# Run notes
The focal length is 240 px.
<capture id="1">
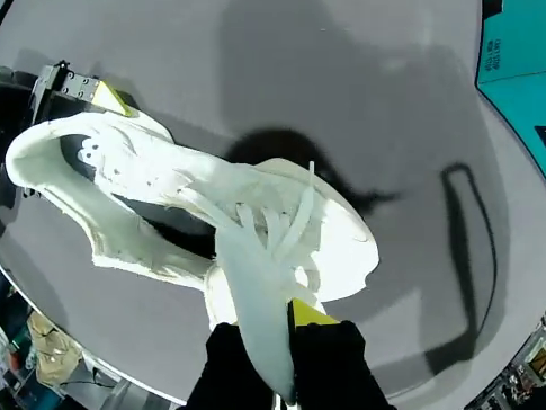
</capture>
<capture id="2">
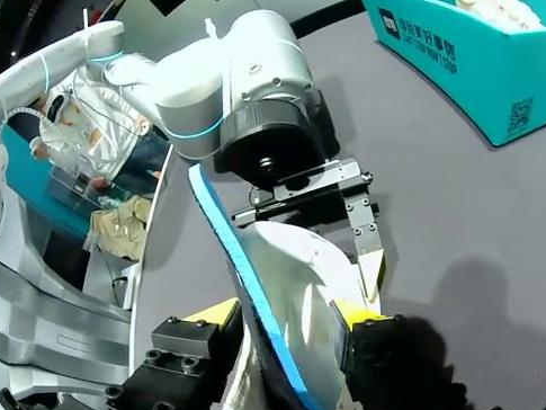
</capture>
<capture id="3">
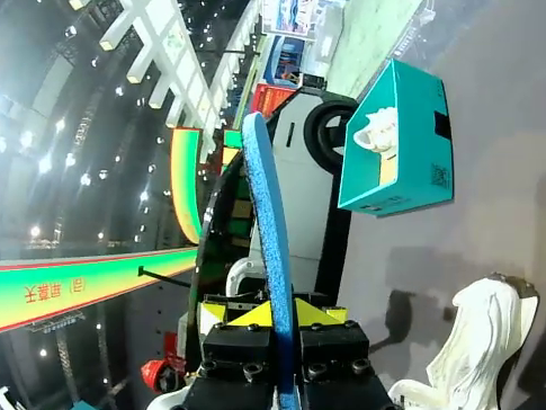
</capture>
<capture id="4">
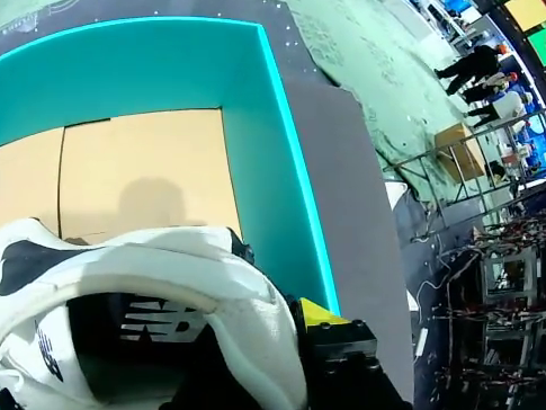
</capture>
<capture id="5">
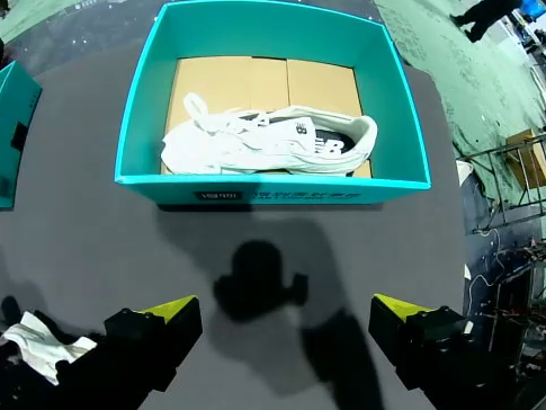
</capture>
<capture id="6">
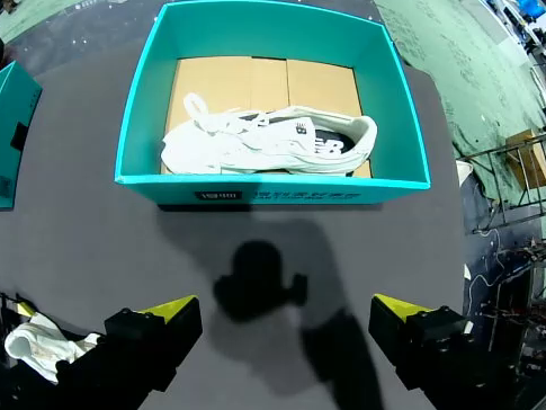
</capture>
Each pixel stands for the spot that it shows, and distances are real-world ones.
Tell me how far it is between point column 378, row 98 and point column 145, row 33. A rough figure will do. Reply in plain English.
The 3D distance between point column 378, row 98 and point column 145, row 33 comes to 52 centimetres.
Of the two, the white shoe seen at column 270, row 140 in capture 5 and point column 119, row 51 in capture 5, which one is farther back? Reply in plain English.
Comparing the white shoe seen at column 270, row 140 in capture 5 with point column 119, row 51 in capture 5, the object at greater depth is point column 119, row 51 in capture 5.
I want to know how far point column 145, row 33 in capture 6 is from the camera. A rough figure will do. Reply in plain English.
The distance from the camera to point column 145, row 33 in capture 6 is 38 centimetres.
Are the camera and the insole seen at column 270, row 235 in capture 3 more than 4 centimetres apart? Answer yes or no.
Yes.
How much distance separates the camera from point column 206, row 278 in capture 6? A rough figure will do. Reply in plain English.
The distance from the camera to point column 206, row 278 in capture 6 comes out to 33 centimetres.
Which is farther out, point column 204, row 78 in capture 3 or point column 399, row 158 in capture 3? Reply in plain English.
Looking at point column 204, row 78 in capture 3 and point column 399, row 158 in capture 3, the one further back is point column 204, row 78 in capture 3.
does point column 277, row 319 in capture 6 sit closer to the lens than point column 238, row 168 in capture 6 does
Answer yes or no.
No.
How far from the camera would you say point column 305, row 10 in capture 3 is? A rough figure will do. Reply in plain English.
From the lens, point column 305, row 10 in capture 3 is about 509 centimetres away.
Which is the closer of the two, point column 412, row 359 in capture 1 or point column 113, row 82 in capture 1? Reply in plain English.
For point column 412, row 359 in capture 1 versus point column 113, row 82 in capture 1, closer to the camera is point column 113, row 82 in capture 1.
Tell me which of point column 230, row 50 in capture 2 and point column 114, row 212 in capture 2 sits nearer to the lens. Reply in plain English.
Of the two, point column 230, row 50 in capture 2 and point column 114, row 212 in capture 2, the one nearest the camera is point column 230, row 50 in capture 2.
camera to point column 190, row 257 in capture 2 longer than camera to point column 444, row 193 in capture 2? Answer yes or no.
Yes.
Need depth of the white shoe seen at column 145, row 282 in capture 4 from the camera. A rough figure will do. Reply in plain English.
From the lens, the white shoe seen at column 145, row 282 in capture 4 is about 7 centimetres away.
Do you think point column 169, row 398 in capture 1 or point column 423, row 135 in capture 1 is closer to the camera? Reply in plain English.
From the camera's viewpoint, the closer of point column 169, row 398 in capture 1 and point column 423, row 135 in capture 1 is point column 423, row 135 in capture 1.
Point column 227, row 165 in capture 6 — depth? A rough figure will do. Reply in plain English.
Point column 227, row 165 in capture 6 lies at roughly 28 centimetres from the camera.
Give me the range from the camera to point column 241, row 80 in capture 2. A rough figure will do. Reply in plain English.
The camera is separated from point column 241, row 80 in capture 2 by 23 centimetres.
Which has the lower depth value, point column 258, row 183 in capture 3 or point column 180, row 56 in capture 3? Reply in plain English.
Looking at point column 258, row 183 in capture 3 and point column 180, row 56 in capture 3, what sits nearer the lens is point column 258, row 183 in capture 3.
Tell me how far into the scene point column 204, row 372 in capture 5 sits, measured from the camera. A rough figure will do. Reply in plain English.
Point column 204, row 372 in capture 5 has a depth from the camera of 31 centimetres.
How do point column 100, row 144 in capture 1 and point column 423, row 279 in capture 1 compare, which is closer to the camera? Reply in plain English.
Comparing how far point column 100, row 144 in capture 1 and point column 423, row 279 in capture 1 are from the camera, the nearer is point column 100, row 144 in capture 1.
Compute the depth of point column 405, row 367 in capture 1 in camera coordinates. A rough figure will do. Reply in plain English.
Point column 405, row 367 in capture 1 is at a depth of 26 centimetres.
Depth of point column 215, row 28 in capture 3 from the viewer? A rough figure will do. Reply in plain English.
The estimated depth of point column 215, row 28 in capture 3 from the camera is 673 centimetres.
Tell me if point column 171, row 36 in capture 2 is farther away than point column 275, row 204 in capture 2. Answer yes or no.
Yes.
